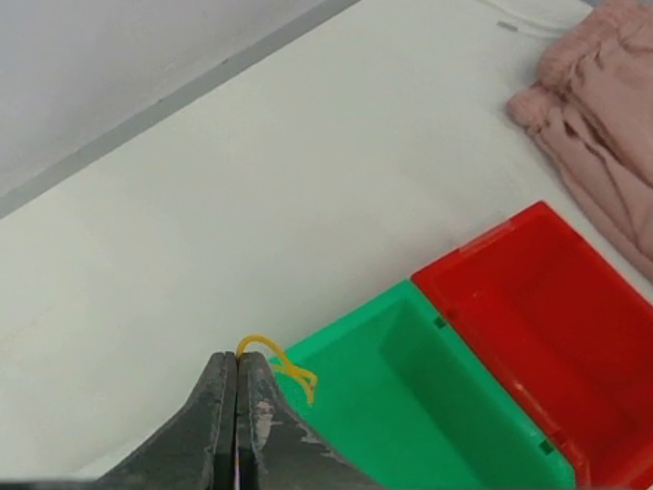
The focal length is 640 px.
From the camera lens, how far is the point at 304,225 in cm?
51.0

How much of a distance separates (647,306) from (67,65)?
1.410 ft

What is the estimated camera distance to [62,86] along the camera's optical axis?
0.473 meters

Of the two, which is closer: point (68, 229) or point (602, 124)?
point (68, 229)

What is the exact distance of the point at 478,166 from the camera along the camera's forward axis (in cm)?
56.9

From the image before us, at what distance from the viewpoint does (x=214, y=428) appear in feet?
0.307

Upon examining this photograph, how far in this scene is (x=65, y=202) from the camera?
0.489 meters

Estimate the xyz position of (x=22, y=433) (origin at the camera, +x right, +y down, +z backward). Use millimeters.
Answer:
(-198, 122, -387)

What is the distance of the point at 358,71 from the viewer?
614 millimetres

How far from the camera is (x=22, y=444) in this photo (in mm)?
383

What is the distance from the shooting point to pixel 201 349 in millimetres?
439

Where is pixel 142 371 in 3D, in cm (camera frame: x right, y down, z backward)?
(-12.7, 8.7, -42.3)

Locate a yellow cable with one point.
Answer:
(283, 363)

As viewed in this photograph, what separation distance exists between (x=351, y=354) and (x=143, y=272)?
169 mm

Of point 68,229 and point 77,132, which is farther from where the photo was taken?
point 77,132

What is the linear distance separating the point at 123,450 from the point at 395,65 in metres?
0.428

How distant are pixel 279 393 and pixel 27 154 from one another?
452mm

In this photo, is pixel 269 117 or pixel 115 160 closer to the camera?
pixel 115 160
